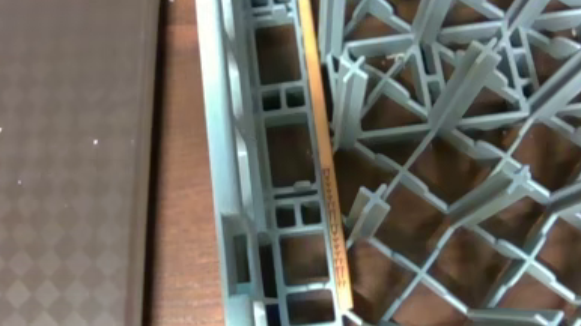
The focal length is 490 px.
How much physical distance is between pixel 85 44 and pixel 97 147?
0.071 m

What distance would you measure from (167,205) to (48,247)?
0.073 metres

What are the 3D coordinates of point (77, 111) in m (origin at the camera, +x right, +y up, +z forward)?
(-0.131, 0.031, 0.298)

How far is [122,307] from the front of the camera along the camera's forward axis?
0.860 ft

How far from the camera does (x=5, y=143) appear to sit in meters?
0.296

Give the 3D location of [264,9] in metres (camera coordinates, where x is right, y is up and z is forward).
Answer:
(-0.016, 0.090, 0.295)

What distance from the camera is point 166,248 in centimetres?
27.3

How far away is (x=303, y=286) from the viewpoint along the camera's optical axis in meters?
0.247

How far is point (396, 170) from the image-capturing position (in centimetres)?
25.7

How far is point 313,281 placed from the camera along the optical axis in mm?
251

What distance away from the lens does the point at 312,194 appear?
0.265 metres

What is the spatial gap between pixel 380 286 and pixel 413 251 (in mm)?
26

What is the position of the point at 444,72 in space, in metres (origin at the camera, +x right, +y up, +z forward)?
(0.087, 0.051, 0.283)

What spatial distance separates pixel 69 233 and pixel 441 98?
217 millimetres

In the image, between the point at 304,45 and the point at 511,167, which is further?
the point at 304,45

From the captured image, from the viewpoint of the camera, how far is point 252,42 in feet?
0.935

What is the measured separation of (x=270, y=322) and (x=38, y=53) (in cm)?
22.5

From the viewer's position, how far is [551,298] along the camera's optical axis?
9.79 inches

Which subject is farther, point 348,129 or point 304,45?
point 304,45

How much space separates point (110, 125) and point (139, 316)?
0.115 m

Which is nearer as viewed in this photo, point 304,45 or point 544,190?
point 544,190
